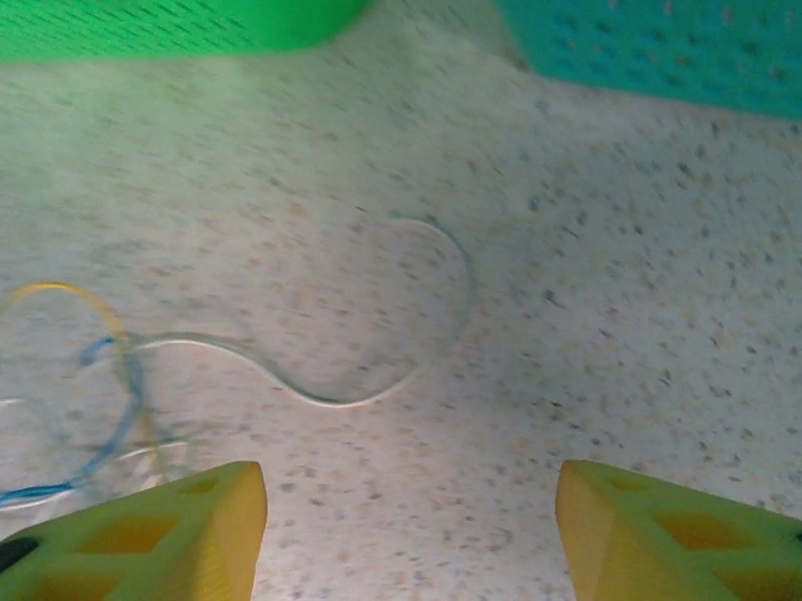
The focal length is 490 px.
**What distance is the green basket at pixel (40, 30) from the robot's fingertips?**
21.4 cm.

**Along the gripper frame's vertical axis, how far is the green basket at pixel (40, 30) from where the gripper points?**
Up by 8.4 cm.

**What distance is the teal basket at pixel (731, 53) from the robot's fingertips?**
13.2 cm.

